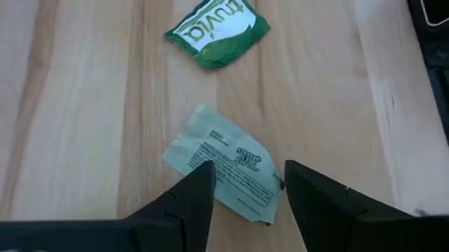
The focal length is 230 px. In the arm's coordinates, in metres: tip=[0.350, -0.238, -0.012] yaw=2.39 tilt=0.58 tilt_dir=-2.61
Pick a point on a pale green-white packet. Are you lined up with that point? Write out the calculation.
Pale green-white packet: pixel (223, 162)
Where the gripper would land: (247, 167)
Gap right in the image ≈ -0.011 m
Gap up in the image ≈ 0.002 m
Image right, in the arm's axes = (cos(yaw), sin(yaw)) = (cos(2.39), sin(2.39)) = (-0.731, 0.683)
Image up, in the arm's axes = (-sin(yaw), cos(yaw)) = (-0.683, -0.731)
Move = gap right × image right + gap up × image up = -0.011 × (-0.731, 0.683) + 0.002 × (-0.683, -0.731) = (0.007, -0.009) m
Goal = tip + move = (0.350, -0.238) + (0.007, -0.009) = (0.357, -0.247) m
Distance to move = √(0.007² + (-0.009)²) = 0.011 m
Lined up (within 0.02 m)? 0.011 < 0.02, so yes
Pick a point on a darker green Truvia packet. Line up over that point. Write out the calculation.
Darker green Truvia packet: pixel (218, 30)
Where the gripper would land: (247, 167)
Gap right in the image ≈ -0.014 m
Gap up in the image ≈ 0.075 m
Image right, in the arm's axes = (cos(yaw), sin(yaw)) = (cos(2.39), sin(2.39)) = (-0.731, 0.683)
Image up, in the arm's axes = (-sin(yaw), cos(yaw)) = (-0.683, -0.731)
Move = gap right × image right + gap up × image up = -0.014 × (-0.731, 0.683) + 0.075 × (-0.683, -0.731) = (-0.041, -0.064) m
Goal = tip + move = (0.350, -0.238) + (-0.041, -0.064) = (0.309, -0.302) m
Distance to move = √((-0.041)² + (-0.064)²) = 0.076 m
Already lined up (within 0.02 m)? 0.076 ≥ 0.02, so no
